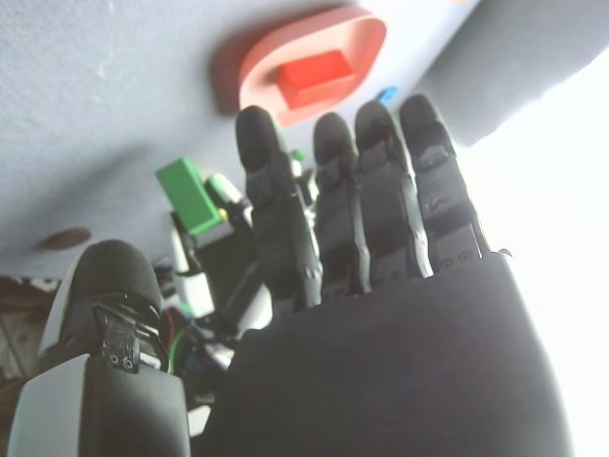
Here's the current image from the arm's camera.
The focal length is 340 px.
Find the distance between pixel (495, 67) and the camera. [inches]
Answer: Approximately 15.6 inches.
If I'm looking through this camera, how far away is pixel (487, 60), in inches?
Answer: It's about 15.7 inches away.
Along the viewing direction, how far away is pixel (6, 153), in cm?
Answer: Close to 24.1 centimetres.
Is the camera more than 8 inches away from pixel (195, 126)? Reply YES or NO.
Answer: YES
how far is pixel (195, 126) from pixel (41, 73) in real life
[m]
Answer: About 0.135 metres, straight-line.
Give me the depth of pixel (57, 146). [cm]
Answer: Estimated at 26.0 centimetres.
